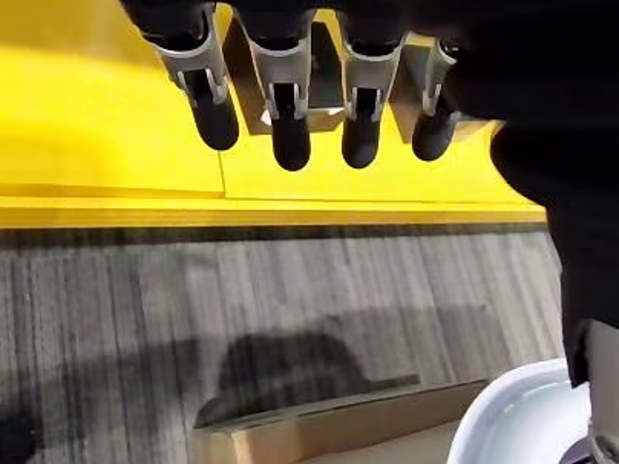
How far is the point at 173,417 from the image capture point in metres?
0.546

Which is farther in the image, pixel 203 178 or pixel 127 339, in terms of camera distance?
pixel 127 339

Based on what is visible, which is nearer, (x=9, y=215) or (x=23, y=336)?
(x=9, y=215)

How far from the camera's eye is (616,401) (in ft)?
0.235

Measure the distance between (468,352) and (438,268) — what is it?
0.138 meters

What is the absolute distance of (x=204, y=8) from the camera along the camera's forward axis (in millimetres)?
100

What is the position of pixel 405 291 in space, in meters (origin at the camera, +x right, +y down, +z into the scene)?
(0.145, 0.092, 0.691)

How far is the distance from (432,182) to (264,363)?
30.4 cm

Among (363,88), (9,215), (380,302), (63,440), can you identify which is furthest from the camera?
(380,302)

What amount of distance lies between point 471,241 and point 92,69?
59.6 cm

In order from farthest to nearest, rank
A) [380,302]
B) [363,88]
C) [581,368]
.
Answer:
[380,302] > [363,88] > [581,368]

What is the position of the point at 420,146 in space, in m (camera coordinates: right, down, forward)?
(0.043, -0.033, 0.175)

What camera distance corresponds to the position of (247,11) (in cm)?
9.2

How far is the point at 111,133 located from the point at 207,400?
0.320m

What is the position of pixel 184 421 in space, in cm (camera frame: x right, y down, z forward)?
(-13.6, 21.1, 54.7)

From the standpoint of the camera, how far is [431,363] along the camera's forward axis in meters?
0.664

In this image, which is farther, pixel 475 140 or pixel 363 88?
pixel 475 140

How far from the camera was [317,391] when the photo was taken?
59.9 centimetres

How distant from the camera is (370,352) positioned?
63.9 centimetres

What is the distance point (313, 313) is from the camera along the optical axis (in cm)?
63.2

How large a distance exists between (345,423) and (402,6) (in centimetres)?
41.9

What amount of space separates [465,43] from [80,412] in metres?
0.570

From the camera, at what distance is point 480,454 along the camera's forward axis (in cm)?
17.9
